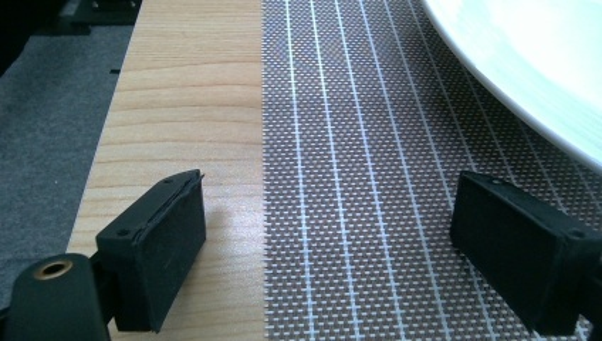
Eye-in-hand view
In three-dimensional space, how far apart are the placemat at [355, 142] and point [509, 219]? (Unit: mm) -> Roughly 60 mm in a straight line.
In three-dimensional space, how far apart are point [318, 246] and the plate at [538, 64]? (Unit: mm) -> Roughly 119 mm in a straight line.
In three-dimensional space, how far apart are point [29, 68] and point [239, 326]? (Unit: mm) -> Roughly 1438 mm in a straight line.
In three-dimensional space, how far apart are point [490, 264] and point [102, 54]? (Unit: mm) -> Roughly 1382 mm in a straight line.
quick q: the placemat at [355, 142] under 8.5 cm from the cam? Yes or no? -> no
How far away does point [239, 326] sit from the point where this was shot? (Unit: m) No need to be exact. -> It's 0.09 m away.
